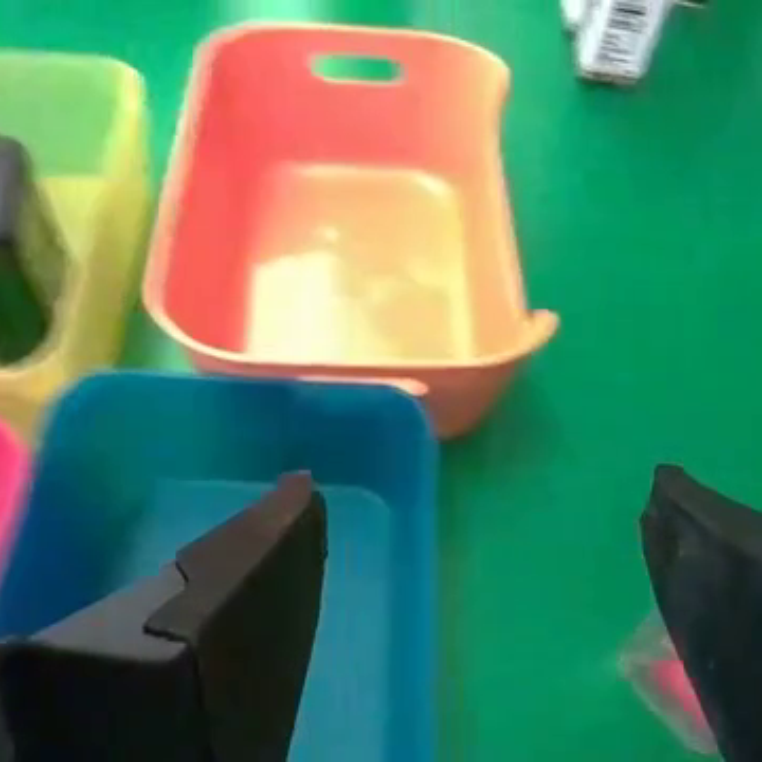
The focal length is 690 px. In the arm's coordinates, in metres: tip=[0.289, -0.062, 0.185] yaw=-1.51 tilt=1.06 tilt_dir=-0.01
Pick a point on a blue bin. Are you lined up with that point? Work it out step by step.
Blue bin: pixel (170, 447)
Spot straight below the gripper: (412, 702)
Gap right in the image ~ -0.091 m
Gap up in the image ~ 0.099 m
Image right, in the arm's axes = (cos(yaw), sin(yaw)) = (cos(-1.51), sin(-1.51)) = (0.061, -0.998)
Image up, in the arm's axes = (-sin(yaw), cos(yaw)) = (0.998, 0.061)
Move = gap right * image right + gap up * image up = -0.091 * (0.061, -0.998) + 0.099 * (0.998, 0.061) = (0.093, 0.097) m
Goal = tip + move = (0.289, -0.062) + (0.093, 0.097) = (0.382, 0.035) m
Distance to move = sqrt(0.093**2 + 0.097**2) = 0.134 m
Lined up (within 0.02 m)? 0.134 >= 0.02, so no
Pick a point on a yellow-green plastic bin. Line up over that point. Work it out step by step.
Yellow-green plastic bin: pixel (62, 102)
Spot straight below the gripper: (412, 702)
Gap right in the image ~ -0.179 m
Gap up in the image ~ 0.274 m
Image right, in the arm's axes = (cos(yaw), sin(yaw)) = (cos(-1.51), sin(-1.51)) = (0.061, -0.998)
Image up, in the arm's axes = (-sin(yaw), cos(yaw)) = (0.998, 0.061)
Move = gap right * image right + gap up * image up = -0.179 * (0.061, -0.998) + 0.274 * (0.998, 0.061) = (0.263, 0.195) m
Goal = tip + move = (0.289, -0.062) + (0.263, 0.195) = (0.552, 0.133) m
Distance to move = sqrt(0.263**2 + 0.195**2) = 0.327 m
Already lined up (within 0.02 m)? 0.327 >= 0.02, so no
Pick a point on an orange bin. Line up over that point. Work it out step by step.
Orange bin: pixel (335, 271)
Spot straight below the gripper: (412, 702)
Gap right in the image ~ -0.037 m
Gap up in the image ~ 0.221 m
Image right, in the arm's axes = (cos(yaw), sin(yaw)) = (cos(-1.51), sin(-1.51)) = (0.061, -0.998)
Image up, in the arm's axes = (-sin(yaw), cos(yaw)) = (0.998, 0.061)
Move = gap right * image right + gap up * image up = -0.037 * (0.061, -0.998) + 0.221 * (0.998, 0.061) = (0.218, 0.050) m
Goal = tip + move = (0.289, -0.062) + (0.218, 0.050) = (0.507, -0.012) m
Distance to move = sqrt(0.218**2 + 0.050**2) = 0.224 m
Already lined up (within 0.02 m)? 0.224 >= 0.02, so no
